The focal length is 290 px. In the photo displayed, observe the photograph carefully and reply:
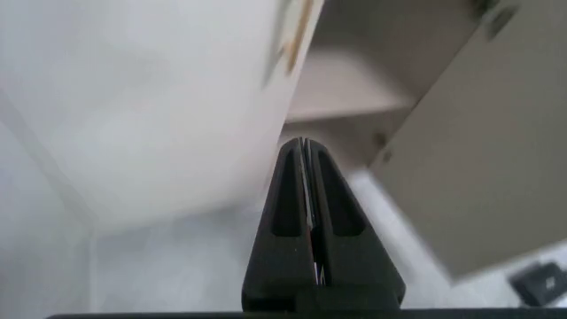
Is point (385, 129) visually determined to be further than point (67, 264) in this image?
Yes

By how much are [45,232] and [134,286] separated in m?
0.293

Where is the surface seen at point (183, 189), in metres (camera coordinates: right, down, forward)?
(-0.213, 0.057, 0.622)

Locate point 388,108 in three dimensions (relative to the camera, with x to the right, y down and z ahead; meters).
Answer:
(0.254, -0.131, 0.694)

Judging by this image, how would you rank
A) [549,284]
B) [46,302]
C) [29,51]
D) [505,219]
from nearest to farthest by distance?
[29,51] < [46,302] < [505,219] < [549,284]

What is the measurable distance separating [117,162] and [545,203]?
795mm

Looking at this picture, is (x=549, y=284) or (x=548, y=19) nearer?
(x=548, y=19)

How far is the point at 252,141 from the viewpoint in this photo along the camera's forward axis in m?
0.573

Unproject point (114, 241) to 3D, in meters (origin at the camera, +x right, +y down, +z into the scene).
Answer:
(-0.442, 0.207, 0.752)

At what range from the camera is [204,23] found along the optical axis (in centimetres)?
32.9

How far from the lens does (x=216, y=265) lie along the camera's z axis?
78.7 cm

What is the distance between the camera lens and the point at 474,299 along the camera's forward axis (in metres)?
0.931

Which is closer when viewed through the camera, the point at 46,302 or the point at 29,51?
the point at 29,51

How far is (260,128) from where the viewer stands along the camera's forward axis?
1.800ft

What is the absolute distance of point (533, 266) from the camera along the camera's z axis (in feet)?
3.375

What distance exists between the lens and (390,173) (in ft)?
2.801

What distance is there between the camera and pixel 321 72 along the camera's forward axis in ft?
2.321

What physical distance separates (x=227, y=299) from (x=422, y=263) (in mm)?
633

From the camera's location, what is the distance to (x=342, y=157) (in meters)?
0.933

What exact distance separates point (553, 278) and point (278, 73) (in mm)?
1224

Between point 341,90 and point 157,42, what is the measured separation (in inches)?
17.90

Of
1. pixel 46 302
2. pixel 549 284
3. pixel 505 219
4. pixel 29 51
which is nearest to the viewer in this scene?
pixel 29 51

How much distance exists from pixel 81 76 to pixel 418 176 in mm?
759
